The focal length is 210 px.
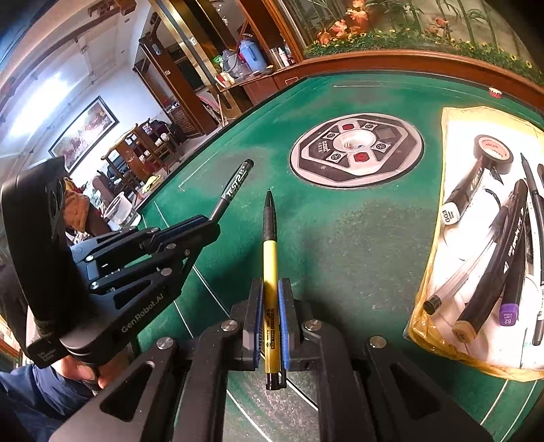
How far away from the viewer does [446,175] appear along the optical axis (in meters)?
0.115

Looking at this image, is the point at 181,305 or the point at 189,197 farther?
the point at 189,197

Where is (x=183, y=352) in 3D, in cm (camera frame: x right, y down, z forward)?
(-3.4, 4.8, 6.6)

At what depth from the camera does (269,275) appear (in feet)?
0.411

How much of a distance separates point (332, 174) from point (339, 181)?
1.7 cm

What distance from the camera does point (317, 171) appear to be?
24.9 cm

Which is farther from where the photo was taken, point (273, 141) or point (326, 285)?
point (273, 141)

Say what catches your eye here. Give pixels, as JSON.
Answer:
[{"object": "framed painting", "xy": [84, 132]}]

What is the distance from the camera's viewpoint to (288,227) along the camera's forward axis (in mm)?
212

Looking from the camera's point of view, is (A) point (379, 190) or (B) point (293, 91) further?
(B) point (293, 91)

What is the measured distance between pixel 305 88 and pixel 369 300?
2.013 ft

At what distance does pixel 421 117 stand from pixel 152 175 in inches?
76.70

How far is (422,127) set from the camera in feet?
0.709

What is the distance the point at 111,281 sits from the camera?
0.096 meters

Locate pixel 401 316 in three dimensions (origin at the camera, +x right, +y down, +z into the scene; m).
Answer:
(0.091, 0.060, 0.115)

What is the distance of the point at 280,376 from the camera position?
10.2cm

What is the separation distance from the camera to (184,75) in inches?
114.34

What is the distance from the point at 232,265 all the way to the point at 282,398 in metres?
0.139
